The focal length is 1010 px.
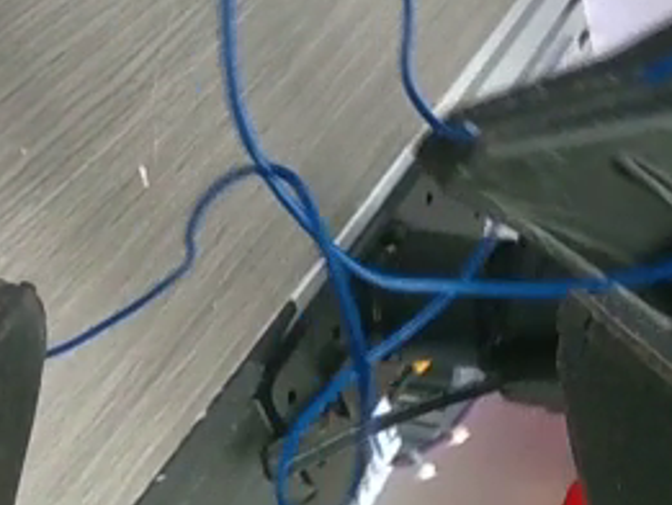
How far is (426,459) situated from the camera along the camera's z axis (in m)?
0.545

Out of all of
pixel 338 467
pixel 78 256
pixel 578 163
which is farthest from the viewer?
pixel 338 467

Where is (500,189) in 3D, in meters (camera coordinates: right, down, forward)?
(0.030, -0.012, 0.187)

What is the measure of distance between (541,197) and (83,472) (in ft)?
0.719

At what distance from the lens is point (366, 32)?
480mm

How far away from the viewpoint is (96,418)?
0.355 metres

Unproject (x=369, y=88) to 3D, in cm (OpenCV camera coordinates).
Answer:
(1.6, -7.9, 48.4)

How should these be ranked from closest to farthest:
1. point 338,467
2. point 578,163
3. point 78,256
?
1. point 578,163
2. point 78,256
3. point 338,467

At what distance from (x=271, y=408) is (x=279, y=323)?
1.41 inches

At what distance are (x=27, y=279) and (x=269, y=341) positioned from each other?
5.20 inches

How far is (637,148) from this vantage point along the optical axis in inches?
7.45

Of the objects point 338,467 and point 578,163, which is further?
point 338,467

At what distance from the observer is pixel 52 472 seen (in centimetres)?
34.0

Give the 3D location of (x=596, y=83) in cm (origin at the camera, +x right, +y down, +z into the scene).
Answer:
(4.9, -3.2, 18.8)

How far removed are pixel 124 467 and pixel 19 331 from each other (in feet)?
0.801

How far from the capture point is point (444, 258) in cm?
46.3

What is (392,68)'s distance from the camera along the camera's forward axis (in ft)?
1.644

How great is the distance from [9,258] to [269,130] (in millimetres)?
139

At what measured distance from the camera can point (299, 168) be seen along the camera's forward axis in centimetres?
44.2

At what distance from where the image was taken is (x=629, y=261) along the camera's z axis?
0.715 ft

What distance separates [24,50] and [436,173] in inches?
7.21

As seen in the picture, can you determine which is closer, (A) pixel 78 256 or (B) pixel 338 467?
(A) pixel 78 256
